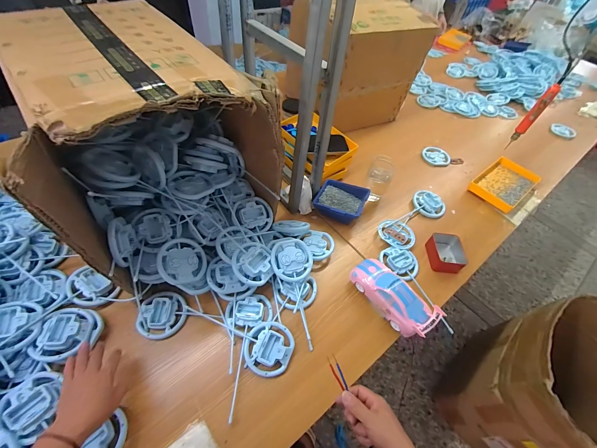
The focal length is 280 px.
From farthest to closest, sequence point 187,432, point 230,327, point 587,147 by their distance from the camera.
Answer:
1. point 587,147
2. point 230,327
3. point 187,432

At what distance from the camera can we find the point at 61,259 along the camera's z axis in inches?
27.03

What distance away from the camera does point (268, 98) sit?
0.484 m

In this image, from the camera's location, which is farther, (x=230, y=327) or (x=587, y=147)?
(x=587, y=147)

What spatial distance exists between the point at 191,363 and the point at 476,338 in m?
1.198

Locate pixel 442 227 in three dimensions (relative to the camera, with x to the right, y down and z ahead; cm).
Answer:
(42.5, 1.1, 81.7)

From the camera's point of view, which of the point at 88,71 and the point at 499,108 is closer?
the point at 88,71

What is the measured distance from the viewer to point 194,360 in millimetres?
587

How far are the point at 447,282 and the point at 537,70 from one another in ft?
4.348

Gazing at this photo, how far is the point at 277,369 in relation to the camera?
568mm

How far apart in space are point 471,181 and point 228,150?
30.45 inches

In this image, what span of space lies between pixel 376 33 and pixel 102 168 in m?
0.803

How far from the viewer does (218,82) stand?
46.2 cm

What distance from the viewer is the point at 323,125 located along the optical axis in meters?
0.635

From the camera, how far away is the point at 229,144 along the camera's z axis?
2.131 feet

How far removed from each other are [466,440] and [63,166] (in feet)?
5.141

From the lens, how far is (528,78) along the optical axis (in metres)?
1.301

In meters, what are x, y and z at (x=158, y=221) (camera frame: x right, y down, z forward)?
(-0.309, -0.005, 0.614)

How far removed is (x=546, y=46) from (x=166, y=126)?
2.020 meters

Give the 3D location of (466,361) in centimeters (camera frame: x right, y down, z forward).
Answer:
(72.5, 59.4, 119.7)

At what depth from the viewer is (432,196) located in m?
0.845

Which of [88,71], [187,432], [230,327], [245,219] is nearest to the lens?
[88,71]
